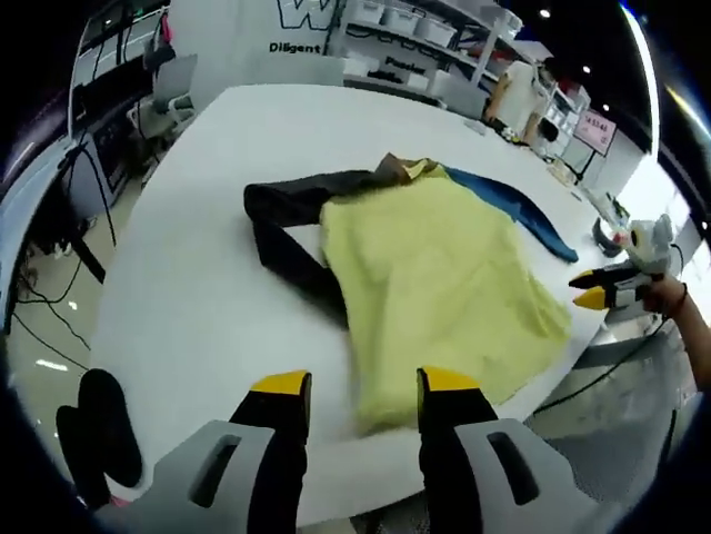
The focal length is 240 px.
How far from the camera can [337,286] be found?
0.211 m

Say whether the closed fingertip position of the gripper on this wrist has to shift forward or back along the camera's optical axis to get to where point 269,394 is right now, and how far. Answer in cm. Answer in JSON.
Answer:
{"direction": "back", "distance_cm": 4.6}

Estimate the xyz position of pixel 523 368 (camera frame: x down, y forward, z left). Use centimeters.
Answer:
(11.0, 19.3, -17.7)

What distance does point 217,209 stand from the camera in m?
0.238

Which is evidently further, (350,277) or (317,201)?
(317,201)

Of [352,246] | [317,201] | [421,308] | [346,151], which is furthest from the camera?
[346,151]

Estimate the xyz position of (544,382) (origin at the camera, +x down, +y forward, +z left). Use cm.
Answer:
(13.6, 18.9, -21.7)

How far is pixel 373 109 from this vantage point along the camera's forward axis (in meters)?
0.633

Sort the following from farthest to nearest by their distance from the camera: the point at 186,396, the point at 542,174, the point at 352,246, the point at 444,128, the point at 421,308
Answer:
the point at 542,174, the point at 444,128, the point at 352,246, the point at 421,308, the point at 186,396

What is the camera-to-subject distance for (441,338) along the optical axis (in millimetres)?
198

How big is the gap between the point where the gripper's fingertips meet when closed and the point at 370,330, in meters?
0.065

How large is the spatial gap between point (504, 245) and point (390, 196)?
0.584 ft

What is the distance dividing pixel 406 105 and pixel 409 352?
99.1 cm

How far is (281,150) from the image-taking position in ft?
1.137

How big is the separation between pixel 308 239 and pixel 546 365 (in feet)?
1.043

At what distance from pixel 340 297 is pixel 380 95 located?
3.397ft

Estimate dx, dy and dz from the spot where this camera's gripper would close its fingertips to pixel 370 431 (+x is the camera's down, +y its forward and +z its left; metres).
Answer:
(0.070, 0.019, -0.010)

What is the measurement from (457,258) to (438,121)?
2.438 ft

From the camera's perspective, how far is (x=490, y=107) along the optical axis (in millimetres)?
1335

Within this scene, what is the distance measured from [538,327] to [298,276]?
0.288 meters

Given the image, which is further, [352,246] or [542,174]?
[542,174]

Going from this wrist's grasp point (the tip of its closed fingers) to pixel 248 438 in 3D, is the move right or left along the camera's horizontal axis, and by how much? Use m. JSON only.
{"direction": "left", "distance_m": 0.030}

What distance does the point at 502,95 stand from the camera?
3.917 feet

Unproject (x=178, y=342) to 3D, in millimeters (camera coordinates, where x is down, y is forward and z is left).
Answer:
(62, 144, 151)

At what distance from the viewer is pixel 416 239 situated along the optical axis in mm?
271

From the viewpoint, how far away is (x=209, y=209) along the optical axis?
23.5 centimetres

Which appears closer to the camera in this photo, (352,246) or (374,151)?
(352,246)
